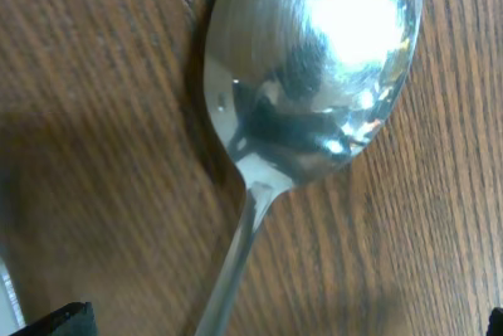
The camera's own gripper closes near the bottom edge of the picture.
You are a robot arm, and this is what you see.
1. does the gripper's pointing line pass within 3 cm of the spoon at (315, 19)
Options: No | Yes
No
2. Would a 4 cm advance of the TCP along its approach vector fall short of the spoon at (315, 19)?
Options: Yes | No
No
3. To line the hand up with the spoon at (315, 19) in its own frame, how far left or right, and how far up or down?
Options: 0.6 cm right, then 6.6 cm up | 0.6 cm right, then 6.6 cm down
0.6 cm right, then 6.6 cm up
